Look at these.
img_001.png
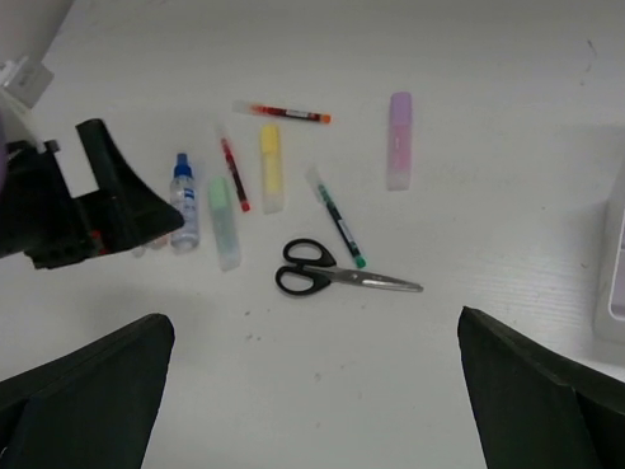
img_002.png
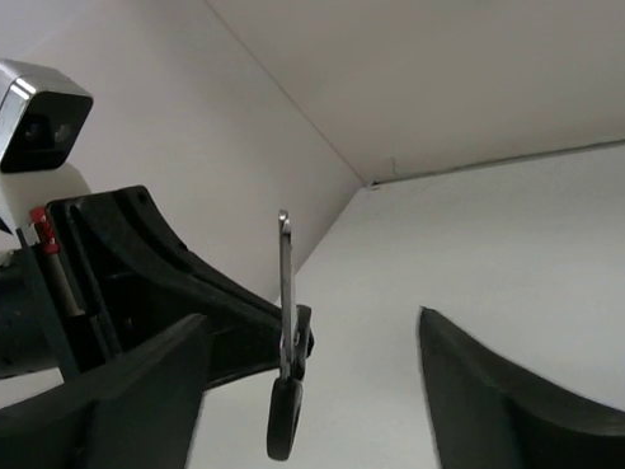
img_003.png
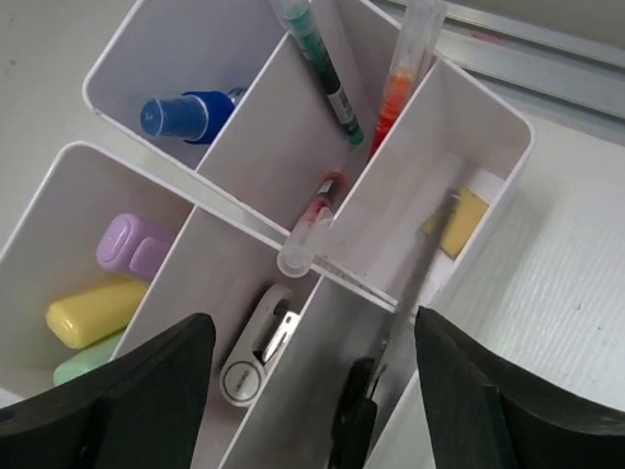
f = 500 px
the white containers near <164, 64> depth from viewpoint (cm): 21
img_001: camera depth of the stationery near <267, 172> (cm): 61
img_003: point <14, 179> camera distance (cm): 37
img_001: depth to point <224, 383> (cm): 52
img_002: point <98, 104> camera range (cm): 82
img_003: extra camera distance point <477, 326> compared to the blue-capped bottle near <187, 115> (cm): 6
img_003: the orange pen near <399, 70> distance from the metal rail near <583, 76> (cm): 15
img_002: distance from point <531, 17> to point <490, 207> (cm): 24
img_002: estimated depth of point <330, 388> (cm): 64
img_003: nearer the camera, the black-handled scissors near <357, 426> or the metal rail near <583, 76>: black-handled scissors
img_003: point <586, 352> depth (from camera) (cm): 24
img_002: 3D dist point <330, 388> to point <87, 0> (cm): 71
